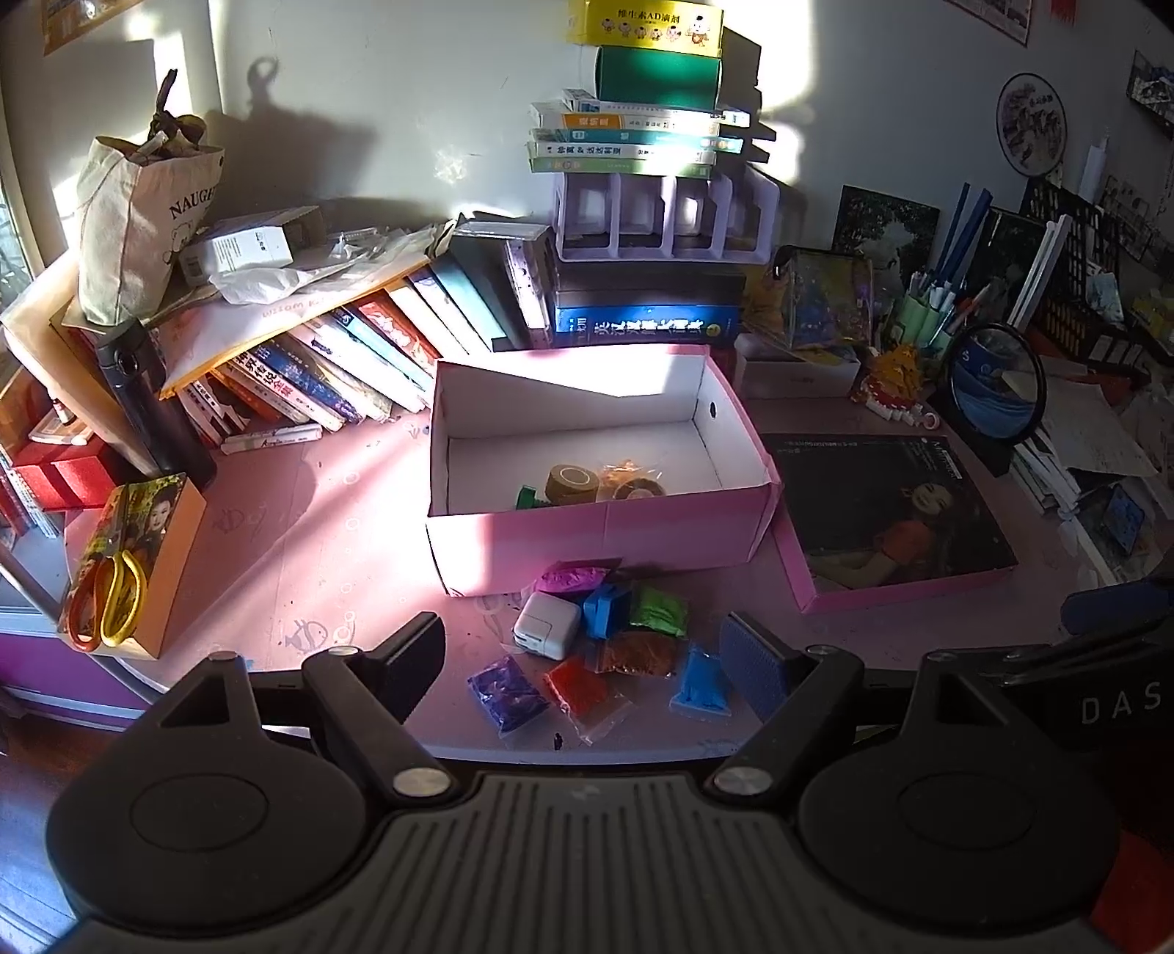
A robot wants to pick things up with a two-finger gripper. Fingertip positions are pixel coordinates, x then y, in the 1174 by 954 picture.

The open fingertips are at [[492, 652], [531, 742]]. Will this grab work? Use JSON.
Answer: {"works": true}

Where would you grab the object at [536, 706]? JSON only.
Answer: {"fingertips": [[484, 652], [533, 744]]}

